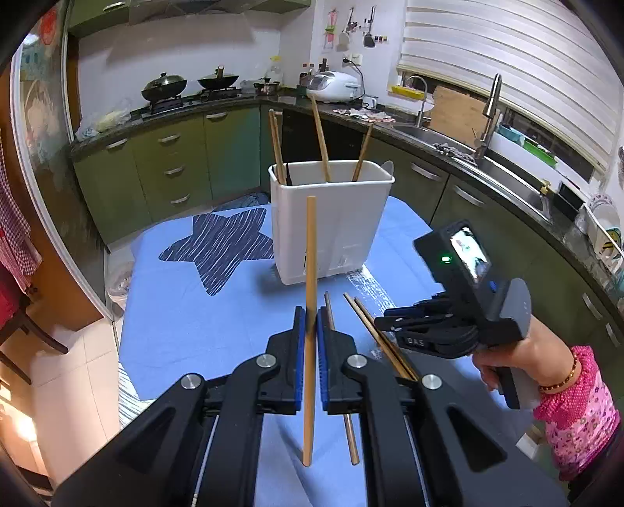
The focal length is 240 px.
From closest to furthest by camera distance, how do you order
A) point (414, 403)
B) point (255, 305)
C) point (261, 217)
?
point (414, 403)
point (255, 305)
point (261, 217)

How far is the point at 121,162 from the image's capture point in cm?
99.6

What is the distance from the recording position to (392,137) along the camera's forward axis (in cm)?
78.4

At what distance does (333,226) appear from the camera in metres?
0.284

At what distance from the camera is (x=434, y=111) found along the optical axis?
3.289 feet

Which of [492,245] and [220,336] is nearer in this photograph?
[220,336]

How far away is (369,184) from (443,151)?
0.677 m

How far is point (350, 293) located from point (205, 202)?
62.02 inches

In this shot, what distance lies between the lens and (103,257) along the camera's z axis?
3.755 feet

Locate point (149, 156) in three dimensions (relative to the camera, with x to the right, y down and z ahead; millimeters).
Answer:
(-958, -595, 1108)

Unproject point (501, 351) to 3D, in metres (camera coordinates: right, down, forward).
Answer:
(0.155, 0.078, 0.136)

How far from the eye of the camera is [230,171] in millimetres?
1582

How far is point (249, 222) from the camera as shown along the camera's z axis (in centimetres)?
44.2

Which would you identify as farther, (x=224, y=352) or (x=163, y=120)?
(x=163, y=120)

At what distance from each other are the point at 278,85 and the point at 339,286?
1818mm

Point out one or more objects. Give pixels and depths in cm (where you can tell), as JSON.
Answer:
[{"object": "blue cloth", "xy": [187, 312], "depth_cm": 28.9}, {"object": "sink", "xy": [503, 172], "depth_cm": 76.7}, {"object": "rice cooker", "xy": [335, 88], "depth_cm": 116.0}, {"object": "white utensil holder", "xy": [332, 226], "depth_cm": 28.4}, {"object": "light wooden chopstick", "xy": [311, 250]}]

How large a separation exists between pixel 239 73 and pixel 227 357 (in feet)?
7.087

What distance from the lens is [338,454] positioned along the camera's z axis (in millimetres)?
181
